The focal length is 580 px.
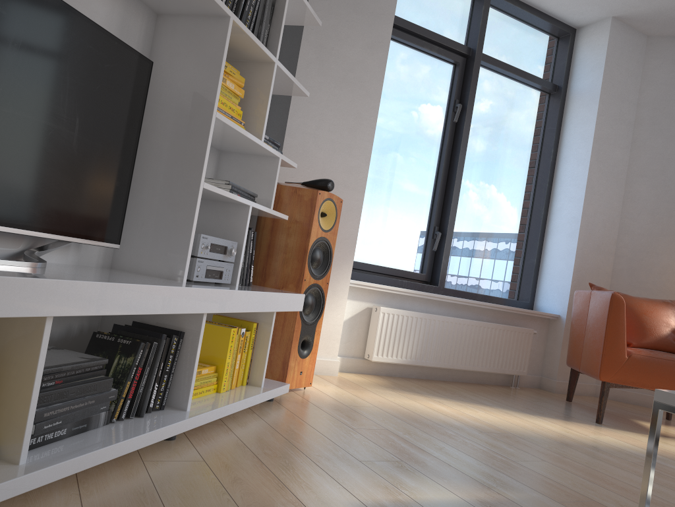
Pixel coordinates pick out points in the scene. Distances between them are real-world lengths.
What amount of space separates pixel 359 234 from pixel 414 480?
2.47 meters

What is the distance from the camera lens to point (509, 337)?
433 centimetres

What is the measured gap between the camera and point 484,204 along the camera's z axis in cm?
471

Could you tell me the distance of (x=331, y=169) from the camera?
354 cm

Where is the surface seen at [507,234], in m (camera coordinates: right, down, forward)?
(1.41, -0.16, 4.84)

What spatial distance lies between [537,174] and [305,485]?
398cm

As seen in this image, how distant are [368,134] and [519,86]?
1.87 metres

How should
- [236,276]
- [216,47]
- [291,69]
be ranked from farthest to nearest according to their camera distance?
[291,69] → [236,276] → [216,47]

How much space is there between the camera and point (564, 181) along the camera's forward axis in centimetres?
478

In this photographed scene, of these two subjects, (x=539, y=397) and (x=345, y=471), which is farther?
(x=539, y=397)

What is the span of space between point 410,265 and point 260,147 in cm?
221

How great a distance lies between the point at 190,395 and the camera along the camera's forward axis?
195cm

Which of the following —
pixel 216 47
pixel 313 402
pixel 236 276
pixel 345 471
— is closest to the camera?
pixel 345 471

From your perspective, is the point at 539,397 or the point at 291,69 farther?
the point at 539,397

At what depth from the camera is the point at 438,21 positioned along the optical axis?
4428 mm

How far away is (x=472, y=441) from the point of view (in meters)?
2.53

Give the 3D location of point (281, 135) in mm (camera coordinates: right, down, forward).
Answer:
(-319, -678, 3349)

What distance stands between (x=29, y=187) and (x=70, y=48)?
1.31 ft

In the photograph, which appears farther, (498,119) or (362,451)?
(498,119)

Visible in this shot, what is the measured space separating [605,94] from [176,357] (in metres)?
4.11

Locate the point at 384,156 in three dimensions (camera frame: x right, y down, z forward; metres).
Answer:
(0.34, -0.70, 4.26)

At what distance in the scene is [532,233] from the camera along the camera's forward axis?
4.92 meters

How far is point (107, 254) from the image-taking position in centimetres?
206
